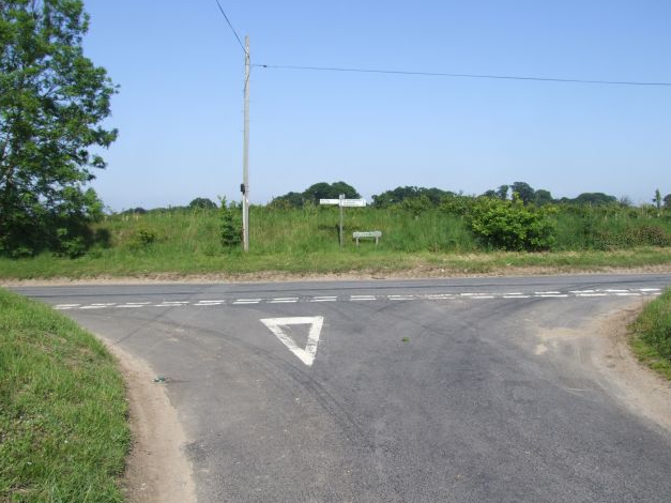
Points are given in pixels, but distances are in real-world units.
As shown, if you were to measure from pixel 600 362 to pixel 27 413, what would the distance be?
6.85 meters

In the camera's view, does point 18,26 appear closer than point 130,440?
No

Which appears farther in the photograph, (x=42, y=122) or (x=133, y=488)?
(x=42, y=122)

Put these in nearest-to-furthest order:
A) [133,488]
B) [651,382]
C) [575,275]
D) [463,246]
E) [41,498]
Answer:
1. [41,498]
2. [133,488]
3. [651,382]
4. [575,275]
5. [463,246]

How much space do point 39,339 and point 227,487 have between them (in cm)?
356

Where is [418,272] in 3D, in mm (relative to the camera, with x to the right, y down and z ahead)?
(2548, 636, 18705)

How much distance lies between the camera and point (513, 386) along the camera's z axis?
275 inches

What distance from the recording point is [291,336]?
9.69m

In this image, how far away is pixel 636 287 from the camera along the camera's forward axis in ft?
49.4

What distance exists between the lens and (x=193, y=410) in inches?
254

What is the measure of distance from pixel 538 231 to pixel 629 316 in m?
12.4

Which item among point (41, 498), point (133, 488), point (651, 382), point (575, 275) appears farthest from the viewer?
point (575, 275)

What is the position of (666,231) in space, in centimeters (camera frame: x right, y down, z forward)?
(1383, -83, 2564)

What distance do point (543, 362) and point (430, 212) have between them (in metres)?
19.9

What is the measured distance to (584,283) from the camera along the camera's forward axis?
16084mm

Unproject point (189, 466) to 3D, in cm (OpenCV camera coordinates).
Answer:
(-121, 178, 509)

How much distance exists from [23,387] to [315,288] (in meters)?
10.4

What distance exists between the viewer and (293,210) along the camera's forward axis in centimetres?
2853

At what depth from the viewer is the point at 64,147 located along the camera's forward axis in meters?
21.1

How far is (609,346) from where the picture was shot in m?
9.03

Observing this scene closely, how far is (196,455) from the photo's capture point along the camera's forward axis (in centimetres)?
530

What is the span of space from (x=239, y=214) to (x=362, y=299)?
13.9 metres

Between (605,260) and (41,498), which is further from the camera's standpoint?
(605,260)
